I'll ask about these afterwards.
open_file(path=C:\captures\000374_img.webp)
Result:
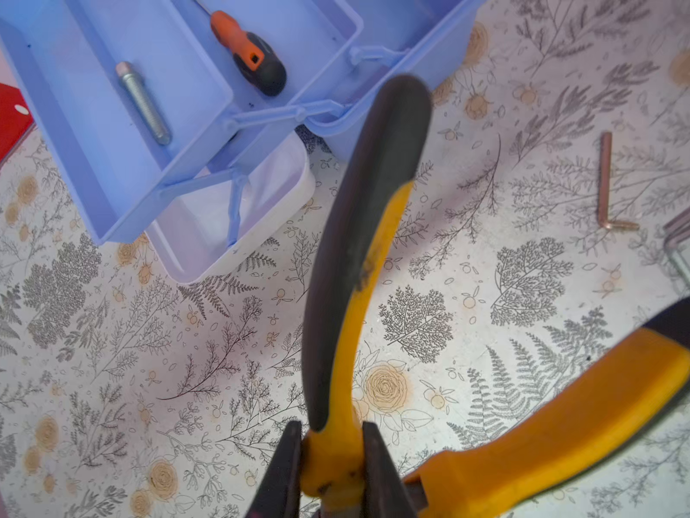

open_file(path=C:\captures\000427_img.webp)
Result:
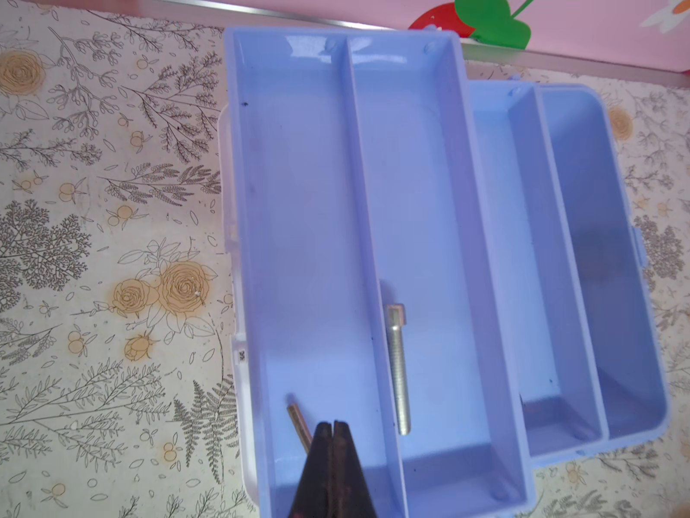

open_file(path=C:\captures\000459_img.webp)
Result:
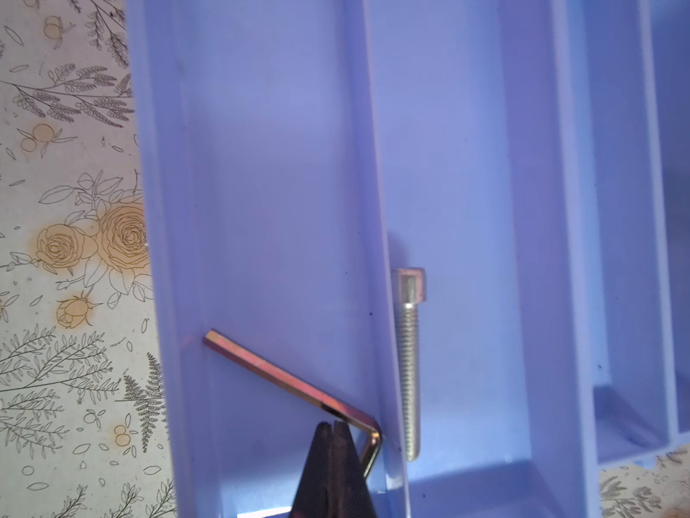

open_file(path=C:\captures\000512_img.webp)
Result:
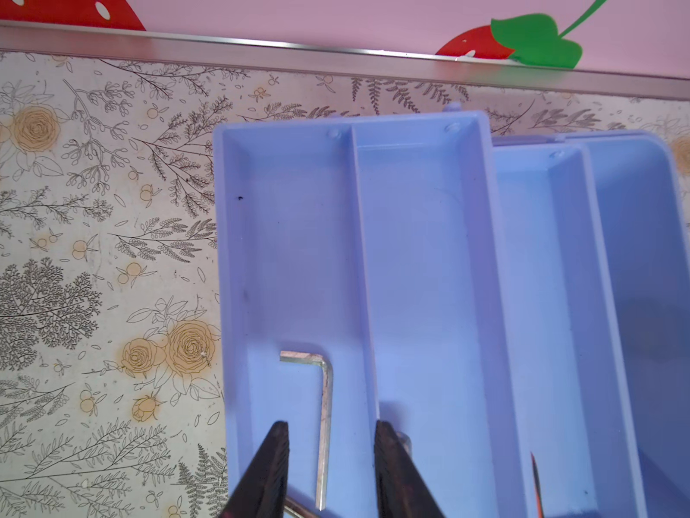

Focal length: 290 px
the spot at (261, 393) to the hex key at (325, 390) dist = 3.0 centimeters.
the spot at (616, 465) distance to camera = 16.6 centimeters.
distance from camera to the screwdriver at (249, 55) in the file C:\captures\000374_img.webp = 19.7 centimeters.
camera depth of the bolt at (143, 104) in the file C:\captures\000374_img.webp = 18.9 centimeters.
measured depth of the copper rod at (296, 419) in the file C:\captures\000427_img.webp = 13.6 centimeters.
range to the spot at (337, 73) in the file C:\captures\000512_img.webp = 28.2 centimeters.
